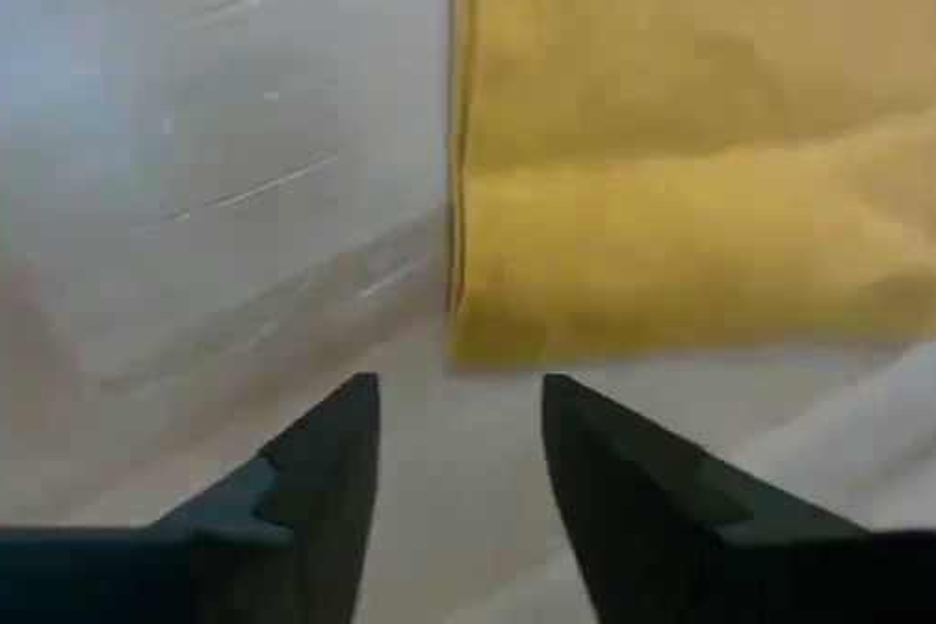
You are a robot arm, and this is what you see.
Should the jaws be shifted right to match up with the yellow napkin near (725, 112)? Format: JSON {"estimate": true}
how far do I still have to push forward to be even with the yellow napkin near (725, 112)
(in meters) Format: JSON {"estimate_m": 0.042}
